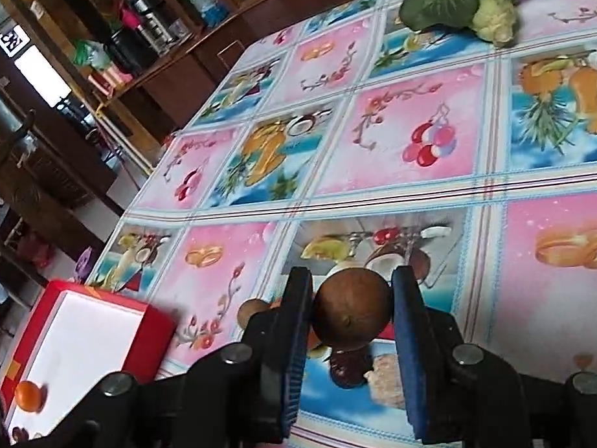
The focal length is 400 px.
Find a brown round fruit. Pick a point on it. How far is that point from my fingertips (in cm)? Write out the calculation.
Where the fingertips would meet: at (351, 289), depth ≈ 12.9 cm
Brown round fruit: at (351, 314), depth ≈ 10.6 cm
Ahead = object depth - fingertip depth = 10.6 - 12.9 = -2.3 cm
Right of the fingertips ≈ 0.0 cm
Down from the fingertips ≈ 0.1 cm
Distance = √(ahead² + right² + down²) = √((-2.3)² + 0.0² + 0.1²) = 2.3 cm
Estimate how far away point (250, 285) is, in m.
0.269
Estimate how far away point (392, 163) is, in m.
0.280
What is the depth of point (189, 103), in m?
1.632
